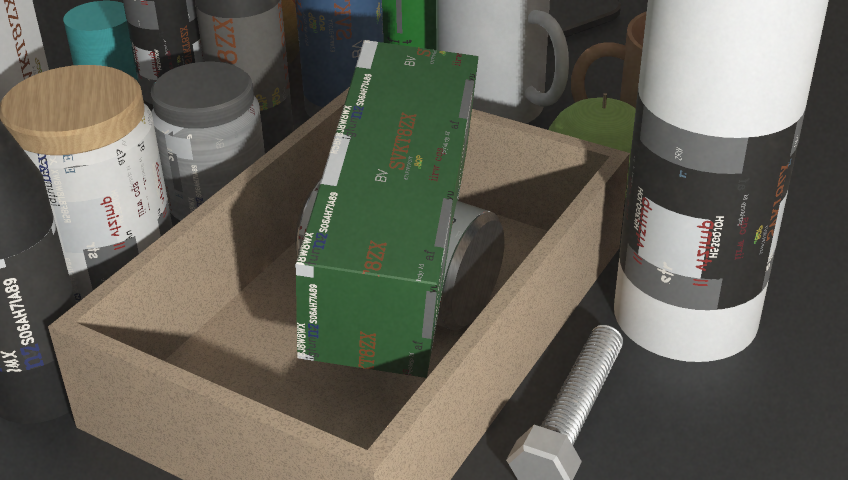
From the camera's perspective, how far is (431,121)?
2.103 feet

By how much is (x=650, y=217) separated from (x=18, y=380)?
0.36m

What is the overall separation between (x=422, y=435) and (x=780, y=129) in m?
0.24

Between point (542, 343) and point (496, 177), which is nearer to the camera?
point (542, 343)

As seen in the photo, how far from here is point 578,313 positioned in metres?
0.71

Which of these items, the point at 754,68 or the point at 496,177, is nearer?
the point at 754,68

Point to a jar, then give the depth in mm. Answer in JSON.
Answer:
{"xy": [204, 130], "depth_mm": 738}

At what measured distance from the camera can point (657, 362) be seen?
2.216ft

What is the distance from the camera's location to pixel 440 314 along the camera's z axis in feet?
2.17

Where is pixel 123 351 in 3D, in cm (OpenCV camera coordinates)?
(-15.2, 5.6, 57.9)

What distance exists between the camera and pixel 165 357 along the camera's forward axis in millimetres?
678

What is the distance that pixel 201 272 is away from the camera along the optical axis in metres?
0.69

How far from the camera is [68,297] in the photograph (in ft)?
2.05

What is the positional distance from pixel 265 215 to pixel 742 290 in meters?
0.29

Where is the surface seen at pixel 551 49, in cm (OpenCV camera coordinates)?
(11.0, -16.4, 98.8)

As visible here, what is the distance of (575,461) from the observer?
0.59 metres

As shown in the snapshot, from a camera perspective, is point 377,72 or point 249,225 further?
point 249,225

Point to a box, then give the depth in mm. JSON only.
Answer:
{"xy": [386, 211], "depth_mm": 588}

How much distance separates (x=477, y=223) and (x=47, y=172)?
240 millimetres
